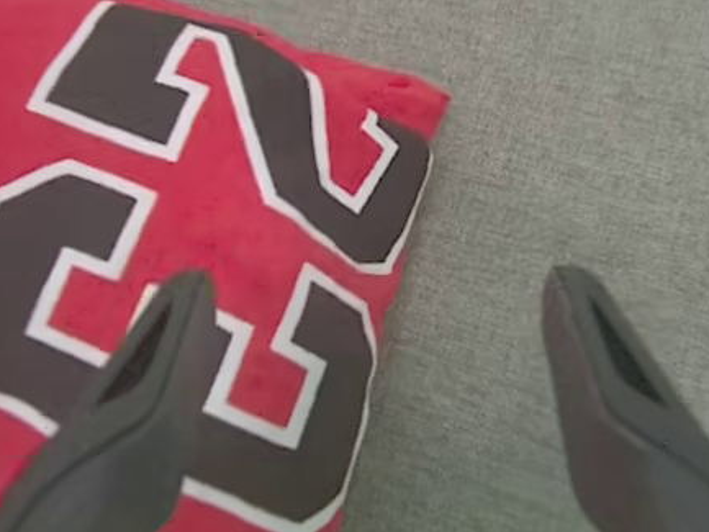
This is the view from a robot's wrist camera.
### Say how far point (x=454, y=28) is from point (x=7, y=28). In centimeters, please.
about 11.1 centimeters

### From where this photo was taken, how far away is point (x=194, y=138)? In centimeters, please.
about 14.6 centimeters

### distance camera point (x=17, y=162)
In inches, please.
about 5.7 inches

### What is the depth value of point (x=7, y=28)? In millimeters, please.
about 152 millimeters

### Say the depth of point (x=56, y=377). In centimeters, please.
about 13.9 centimeters

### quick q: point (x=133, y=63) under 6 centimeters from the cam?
no

